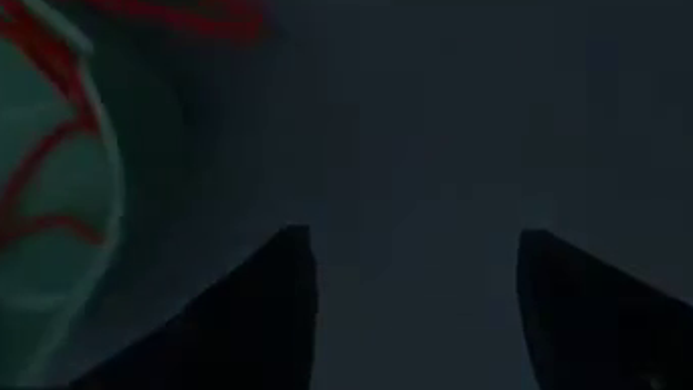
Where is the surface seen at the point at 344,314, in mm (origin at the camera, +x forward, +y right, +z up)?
(174, 0, -31)

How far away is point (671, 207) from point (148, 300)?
136mm

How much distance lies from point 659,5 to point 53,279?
0.566 ft

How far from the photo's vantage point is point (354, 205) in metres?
0.17

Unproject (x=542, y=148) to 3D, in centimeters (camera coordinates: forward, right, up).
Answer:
(15.2, 4.6, 1.1)

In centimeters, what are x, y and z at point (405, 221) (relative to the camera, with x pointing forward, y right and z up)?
(16.4, 1.5, -0.6)

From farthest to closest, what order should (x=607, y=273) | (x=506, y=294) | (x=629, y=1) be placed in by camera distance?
(x=506, y=294) > (x=629, y=1) > (x=607, y=273)

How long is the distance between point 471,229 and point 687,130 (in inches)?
2.14

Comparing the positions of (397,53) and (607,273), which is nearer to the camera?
(607,273)

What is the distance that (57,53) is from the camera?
0.17 meters

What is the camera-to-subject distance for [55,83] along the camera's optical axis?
17.1 centimetres

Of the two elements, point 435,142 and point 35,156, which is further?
point 35,156

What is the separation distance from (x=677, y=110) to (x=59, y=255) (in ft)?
0.54

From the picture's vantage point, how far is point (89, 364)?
0.626 feet

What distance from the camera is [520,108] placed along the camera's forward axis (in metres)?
0.15

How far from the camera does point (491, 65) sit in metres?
0.15

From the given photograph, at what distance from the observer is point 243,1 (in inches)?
6.09

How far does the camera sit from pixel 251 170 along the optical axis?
0.17 metres

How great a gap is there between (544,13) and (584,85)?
0.02 metres

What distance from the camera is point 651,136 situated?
0.15 m

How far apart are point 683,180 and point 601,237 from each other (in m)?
0.02

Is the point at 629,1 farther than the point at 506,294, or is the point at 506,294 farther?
the point at 506,294

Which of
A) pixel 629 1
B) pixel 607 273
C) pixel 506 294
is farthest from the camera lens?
pixel 506 294
